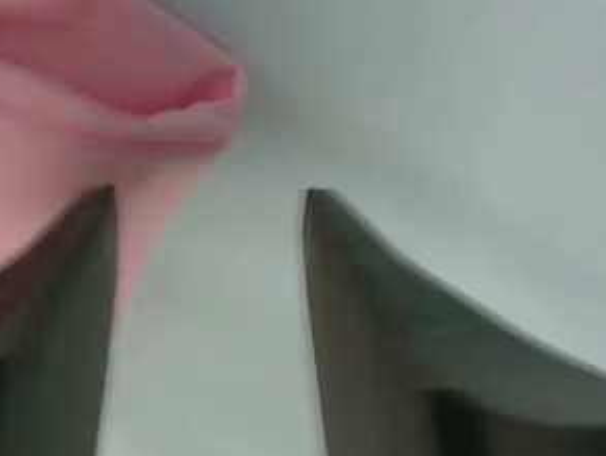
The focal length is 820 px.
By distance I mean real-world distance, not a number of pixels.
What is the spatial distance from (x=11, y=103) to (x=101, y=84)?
22mm

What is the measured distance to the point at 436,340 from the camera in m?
0.09

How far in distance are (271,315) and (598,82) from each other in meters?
0.09

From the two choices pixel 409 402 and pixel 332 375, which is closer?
pixel 409 402

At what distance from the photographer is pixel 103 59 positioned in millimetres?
166

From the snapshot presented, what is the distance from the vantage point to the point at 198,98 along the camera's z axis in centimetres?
16.8

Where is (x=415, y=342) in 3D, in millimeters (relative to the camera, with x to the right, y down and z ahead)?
(12, 12, 90)

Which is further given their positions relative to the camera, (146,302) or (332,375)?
(146,302)

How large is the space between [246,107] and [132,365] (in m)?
0.08

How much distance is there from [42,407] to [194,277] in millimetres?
97

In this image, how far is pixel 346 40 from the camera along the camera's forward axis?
155 mm

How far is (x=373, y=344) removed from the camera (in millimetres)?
98

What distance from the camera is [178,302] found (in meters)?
0.19

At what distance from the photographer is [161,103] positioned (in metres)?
0.17

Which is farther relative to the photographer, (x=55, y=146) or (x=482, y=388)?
(x=55, y=146)

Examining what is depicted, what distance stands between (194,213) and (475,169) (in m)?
0.06

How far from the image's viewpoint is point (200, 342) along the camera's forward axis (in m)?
0.20

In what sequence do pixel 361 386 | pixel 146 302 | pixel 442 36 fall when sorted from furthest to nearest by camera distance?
pixel 146 302 → pixel 442 36 → pixel 361 386

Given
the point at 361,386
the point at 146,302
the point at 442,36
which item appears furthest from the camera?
the point at 146,302

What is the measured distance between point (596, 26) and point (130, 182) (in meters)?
0.10

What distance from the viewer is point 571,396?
0.247 feet

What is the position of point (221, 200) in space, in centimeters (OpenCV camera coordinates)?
(-1.8, -0.6, 17.8)

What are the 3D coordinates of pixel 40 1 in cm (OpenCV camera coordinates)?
(-5.4, -4.7, 16.1)
